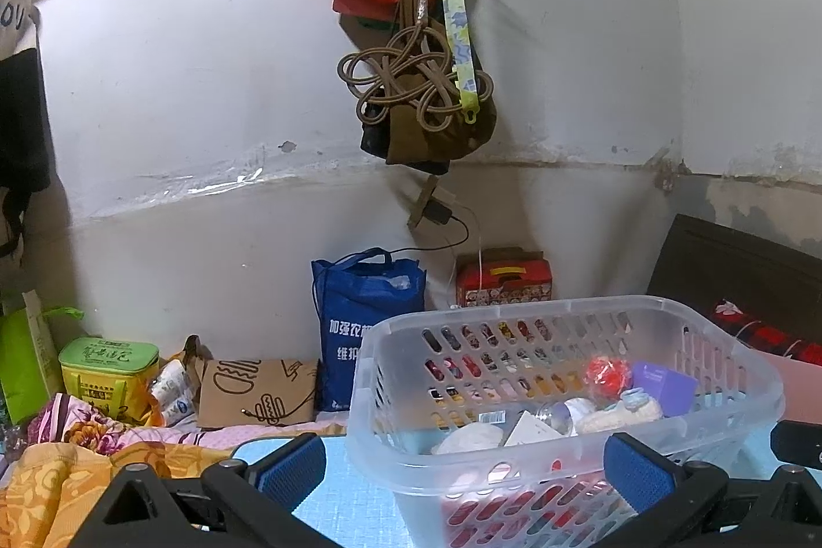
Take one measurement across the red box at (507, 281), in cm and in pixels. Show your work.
Physical span: about 26.1 cm
Edges: (456, 285), (551, 278)
Span in pixels = sqrt((551 - 456)^2 + (285 - 278)^2) = 95 px
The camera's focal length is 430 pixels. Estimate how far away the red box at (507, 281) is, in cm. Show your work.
Depth = focal length * physical span / span in pixels = 430 * 26.1 / 95 = 118.1 cm
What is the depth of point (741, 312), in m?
0.953
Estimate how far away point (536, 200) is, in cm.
110.1
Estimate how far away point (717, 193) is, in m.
1.085
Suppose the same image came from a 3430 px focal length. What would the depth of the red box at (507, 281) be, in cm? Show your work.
Depth = focal length * physical span / span in pixels = 3430 * 26.1 / 95 = 942.3 cm
